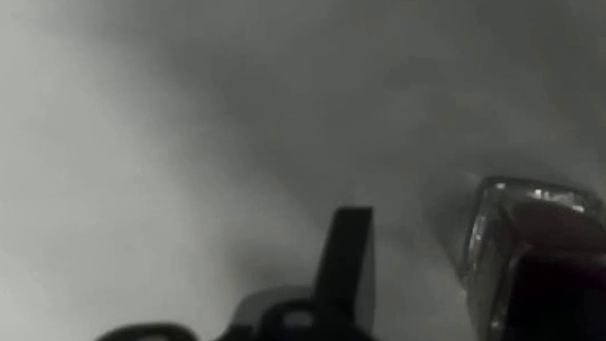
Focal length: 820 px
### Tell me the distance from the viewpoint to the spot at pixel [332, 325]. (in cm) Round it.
12 centimetres

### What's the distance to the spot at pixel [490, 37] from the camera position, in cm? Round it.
17 centimetres

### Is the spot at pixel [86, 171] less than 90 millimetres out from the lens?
no

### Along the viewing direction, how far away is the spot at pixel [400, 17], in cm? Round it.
17 centimetres

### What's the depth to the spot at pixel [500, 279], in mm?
138 millimetres

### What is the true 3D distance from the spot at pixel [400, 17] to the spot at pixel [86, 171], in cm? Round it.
7 centimetres

